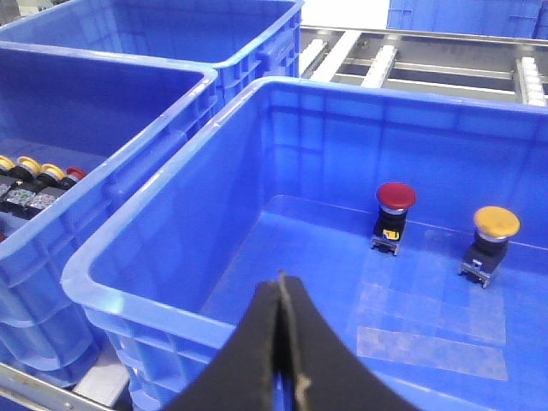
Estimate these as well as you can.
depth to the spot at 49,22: 703 millimeters.
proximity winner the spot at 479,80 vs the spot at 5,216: The spot at 5,216.
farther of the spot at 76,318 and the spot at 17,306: The spot at 76,318.
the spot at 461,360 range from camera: 352 millimeters.
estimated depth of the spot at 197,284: 383 millimeters.
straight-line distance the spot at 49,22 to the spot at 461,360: 767 millimeters.
